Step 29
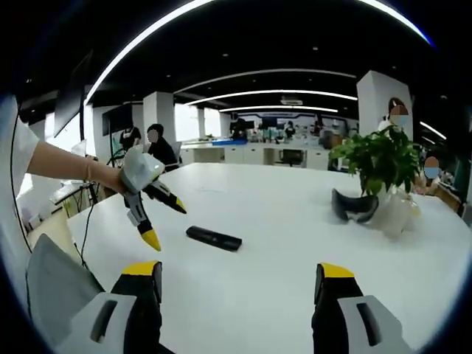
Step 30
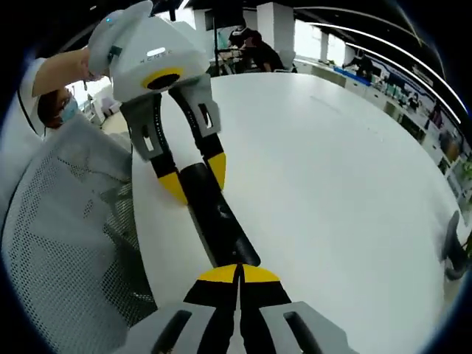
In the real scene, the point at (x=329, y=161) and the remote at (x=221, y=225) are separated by 203 mm, point to point.
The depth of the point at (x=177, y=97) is 129 mm.
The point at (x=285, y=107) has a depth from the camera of 354 mm.
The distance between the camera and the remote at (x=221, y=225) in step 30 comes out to 151 mm.
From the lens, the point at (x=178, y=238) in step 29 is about 375 mm away.
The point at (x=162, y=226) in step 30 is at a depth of 163 mm.
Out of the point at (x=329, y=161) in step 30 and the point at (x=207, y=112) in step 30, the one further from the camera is the point at (x=329, y=161) in step 30.
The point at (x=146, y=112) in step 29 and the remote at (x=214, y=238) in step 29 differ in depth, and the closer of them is the remote at (x=214, y=238) in step 29.
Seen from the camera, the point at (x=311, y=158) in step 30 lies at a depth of 228 mm.
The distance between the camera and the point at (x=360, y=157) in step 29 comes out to 391 mm.
